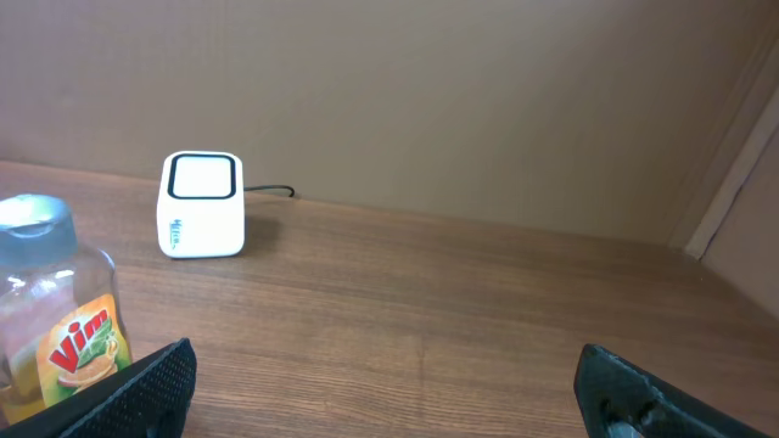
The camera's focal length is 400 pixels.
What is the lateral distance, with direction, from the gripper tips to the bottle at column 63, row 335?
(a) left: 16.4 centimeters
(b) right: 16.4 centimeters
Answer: a
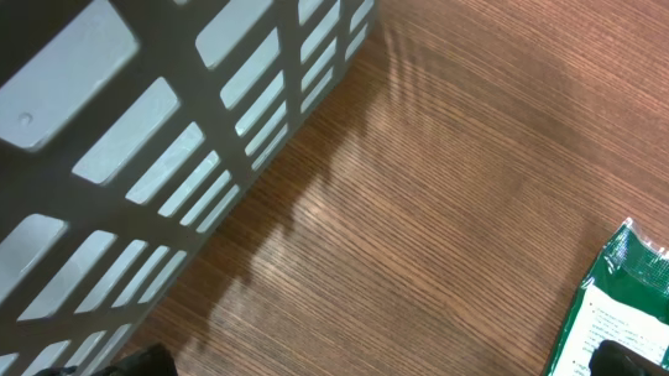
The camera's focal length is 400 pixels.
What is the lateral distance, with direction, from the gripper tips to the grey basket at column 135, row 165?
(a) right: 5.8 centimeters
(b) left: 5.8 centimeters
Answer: b
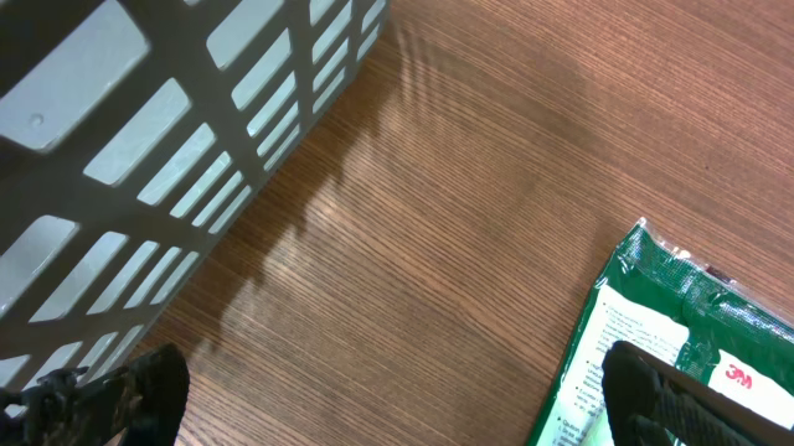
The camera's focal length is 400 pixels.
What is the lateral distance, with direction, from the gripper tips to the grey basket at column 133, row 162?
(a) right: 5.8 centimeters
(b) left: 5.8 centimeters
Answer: b
